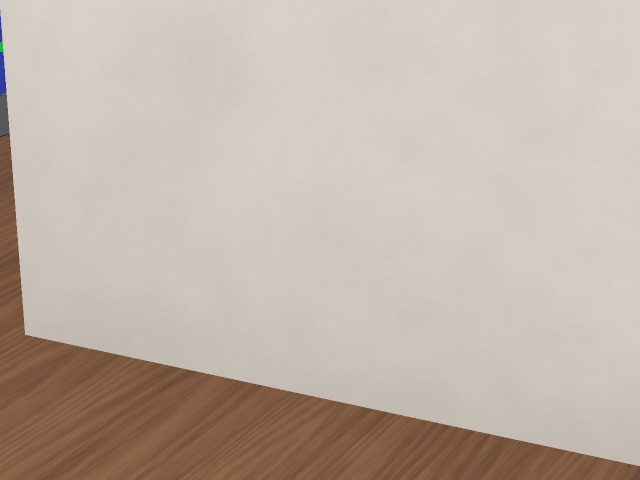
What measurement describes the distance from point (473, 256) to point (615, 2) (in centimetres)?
10.1

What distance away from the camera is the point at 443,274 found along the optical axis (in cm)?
52.3

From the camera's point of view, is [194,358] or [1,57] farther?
[1,57]

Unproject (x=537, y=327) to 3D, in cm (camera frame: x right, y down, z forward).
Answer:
(7.4, 3.0, 51.5)

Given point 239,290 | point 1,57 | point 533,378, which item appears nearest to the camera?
point 533,378

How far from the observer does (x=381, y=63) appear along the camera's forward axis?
50.5cm

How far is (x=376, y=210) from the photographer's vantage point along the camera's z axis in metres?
0.525

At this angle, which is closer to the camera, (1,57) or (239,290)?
(239,290)

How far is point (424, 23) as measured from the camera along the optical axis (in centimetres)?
49.4

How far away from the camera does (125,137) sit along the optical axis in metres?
0.558

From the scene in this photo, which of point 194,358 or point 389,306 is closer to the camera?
point 389,306

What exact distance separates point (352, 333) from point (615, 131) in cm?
12.6

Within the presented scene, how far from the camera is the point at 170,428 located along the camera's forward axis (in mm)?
540

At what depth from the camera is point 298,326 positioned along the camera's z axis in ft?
1.822

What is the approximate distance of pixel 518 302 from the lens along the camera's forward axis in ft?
1.689

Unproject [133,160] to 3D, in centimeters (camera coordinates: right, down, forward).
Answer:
(-6.9, -2.9, 56.0)

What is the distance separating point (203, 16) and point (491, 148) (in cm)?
11.1

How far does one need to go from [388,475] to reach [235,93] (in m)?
0.143

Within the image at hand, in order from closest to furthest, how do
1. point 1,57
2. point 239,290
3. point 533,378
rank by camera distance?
point 533,378 → point 239,290 → point 1,57

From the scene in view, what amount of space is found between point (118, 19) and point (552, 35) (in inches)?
6.27

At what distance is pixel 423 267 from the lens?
0.525 m

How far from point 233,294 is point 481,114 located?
12.4cm

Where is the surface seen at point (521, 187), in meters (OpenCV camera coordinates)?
(0.066, -0.017, 0.500)
